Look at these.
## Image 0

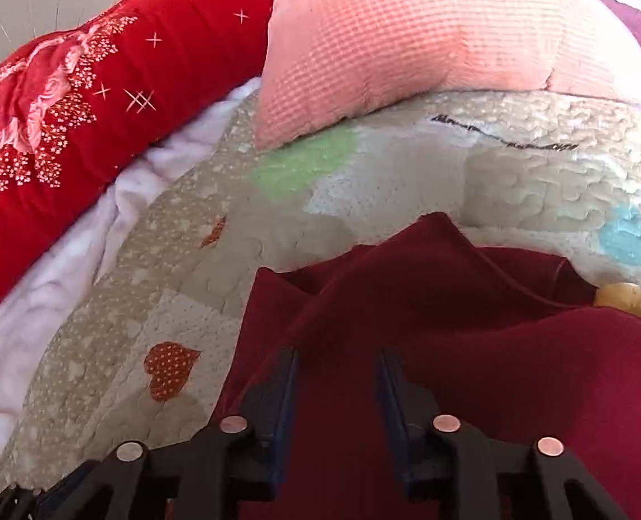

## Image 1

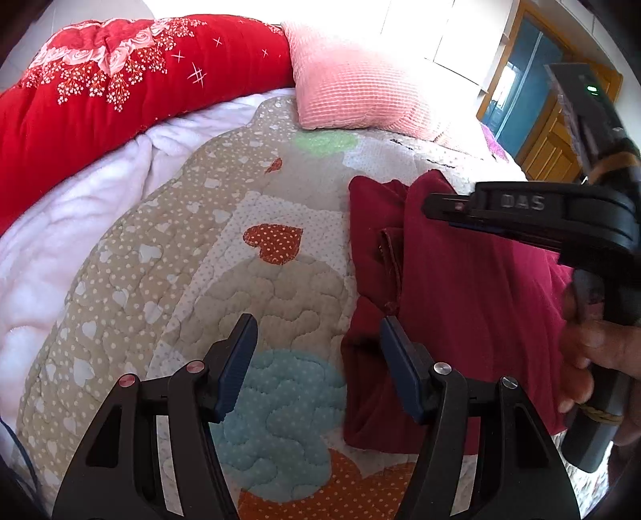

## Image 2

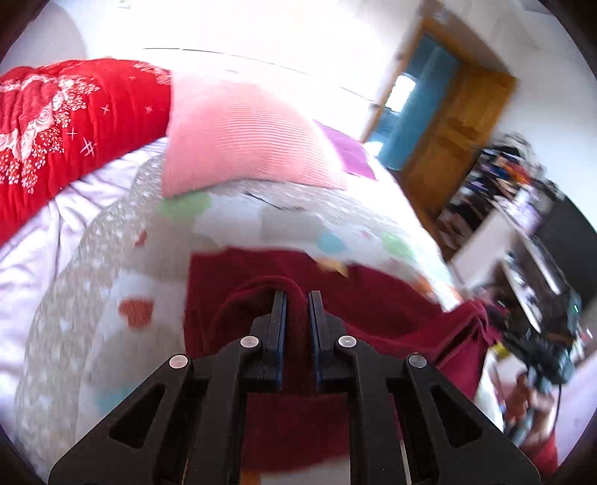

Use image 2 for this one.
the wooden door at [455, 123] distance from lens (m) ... 2.017
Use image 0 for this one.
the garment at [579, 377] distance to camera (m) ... 0.096
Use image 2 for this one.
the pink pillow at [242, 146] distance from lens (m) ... 0.350
